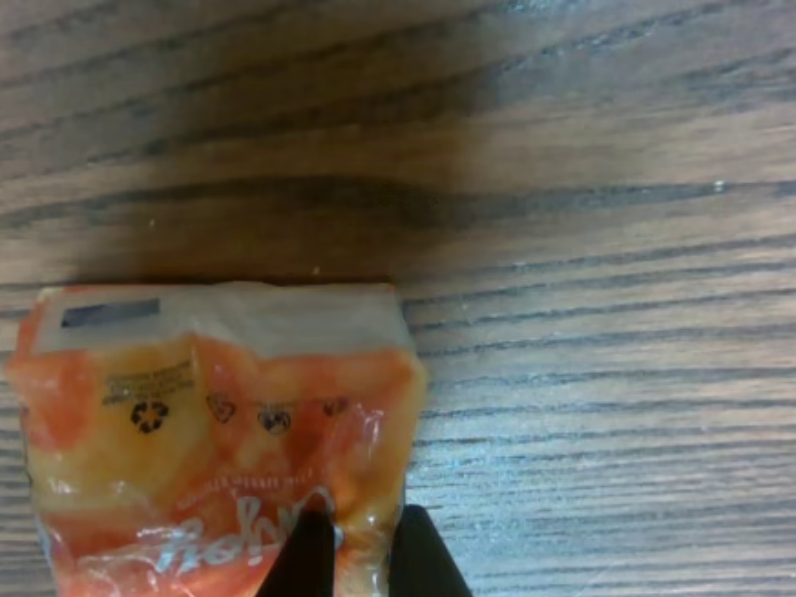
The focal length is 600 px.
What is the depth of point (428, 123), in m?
0.08
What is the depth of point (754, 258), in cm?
8.6
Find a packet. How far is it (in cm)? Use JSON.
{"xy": [223, 398], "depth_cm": 8.7}
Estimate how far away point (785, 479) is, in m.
0.10
